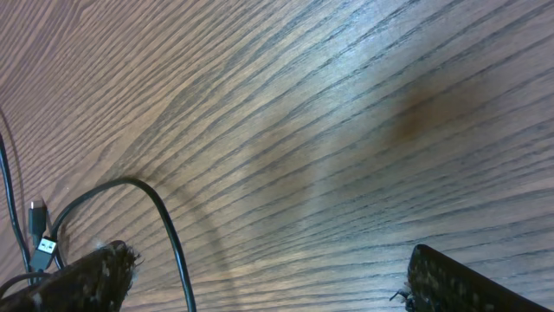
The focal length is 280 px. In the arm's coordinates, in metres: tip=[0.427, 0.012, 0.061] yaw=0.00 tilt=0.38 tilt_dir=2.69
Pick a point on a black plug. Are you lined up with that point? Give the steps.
Black plug: pixel (37, 211)
Spot straight below the gripper: (316, 187)
Gap right in the picture ≈ -0.266 m
Gap up in the picture ≈ -0.063 m
Picture right, in the arm's axes = (cos(yaw), sin(yaw)) = (cos(0.00), sin(0.00)) = (1.000, 0.000)
Picture up, in the arm's axes = (-sin(yaw), cos(yaw)) = (0.000, 1.000)
Move = gap right × picture right + gap up × picture up = -0.266 × (1.000, 0.000) + (-0.063) × (0.000, 1.000) = (-0.266, -0.063) m
Goal = tip + move = (0.427, 0.012) + (-0.266, -0.063) = (0.161, -0.051) m
Length of the move = √((-0.266)² + (-0.063)²) = 0.273 m
Lined up (within 0.02 m)? 0.273 ≥ 0.02, so no
